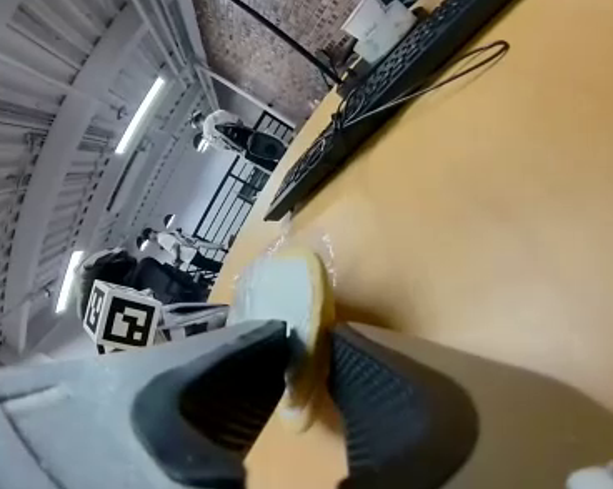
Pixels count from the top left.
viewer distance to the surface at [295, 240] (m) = 0.32
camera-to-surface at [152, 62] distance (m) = 2.99
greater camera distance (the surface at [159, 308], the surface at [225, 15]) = surface at [225, 15]
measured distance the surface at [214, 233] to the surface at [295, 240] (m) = 4.70
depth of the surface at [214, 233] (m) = 4.67
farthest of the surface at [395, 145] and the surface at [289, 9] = surface at [289, 9]
